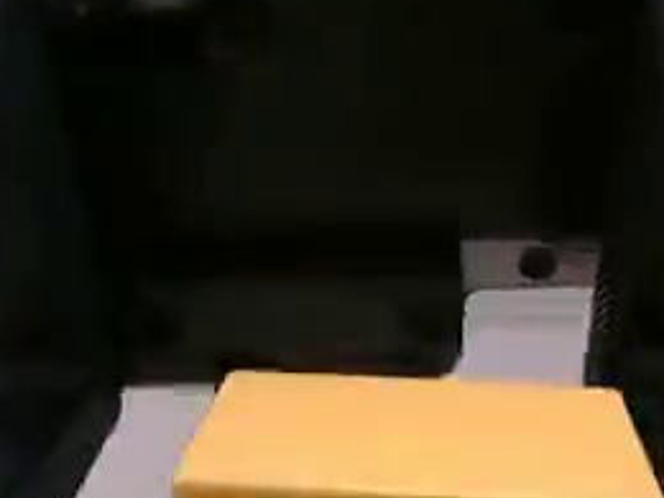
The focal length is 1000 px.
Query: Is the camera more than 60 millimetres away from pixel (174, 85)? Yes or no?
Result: Yes
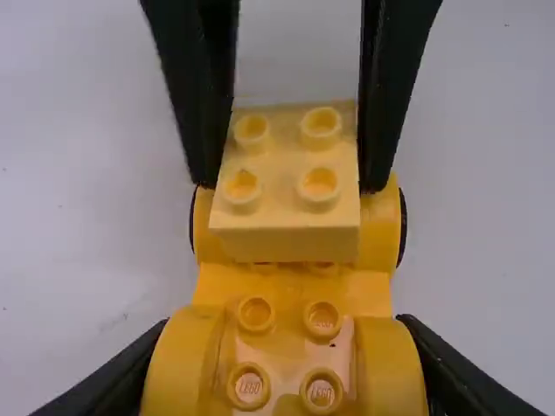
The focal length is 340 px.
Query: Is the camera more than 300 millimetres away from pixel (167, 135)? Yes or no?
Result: No
